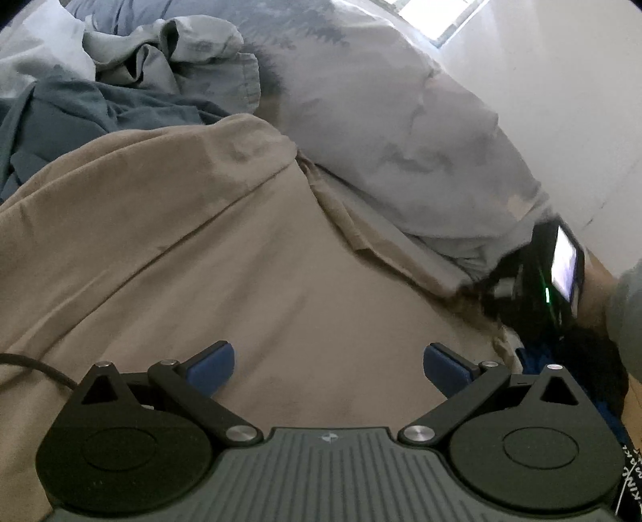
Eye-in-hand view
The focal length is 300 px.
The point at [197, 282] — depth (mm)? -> From the lens, the point at [197, 282] is about 182mm away.
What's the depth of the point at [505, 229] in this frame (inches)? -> Seen from the camera, the point at [505, 229] lies at a depth of 23.5in.
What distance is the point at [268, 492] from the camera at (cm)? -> The point at [268, 492] lies at roughly 4.2cm from the camera.
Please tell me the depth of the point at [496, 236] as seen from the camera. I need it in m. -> From where the picture was taken, the point at [496, 236] is about 0.604m away.
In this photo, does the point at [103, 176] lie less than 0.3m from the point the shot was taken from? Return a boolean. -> True
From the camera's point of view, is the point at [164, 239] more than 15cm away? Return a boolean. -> True
